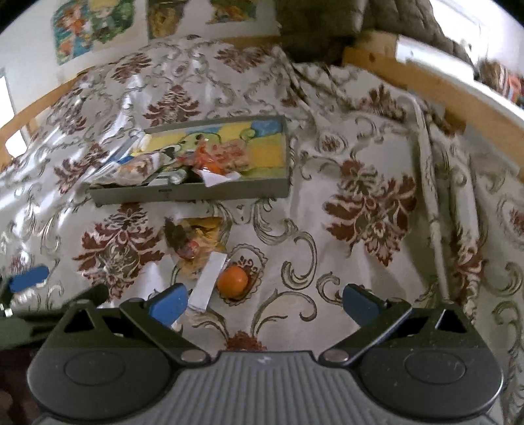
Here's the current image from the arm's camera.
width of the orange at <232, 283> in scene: 3 centimetres
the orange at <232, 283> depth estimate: 24 centimetres
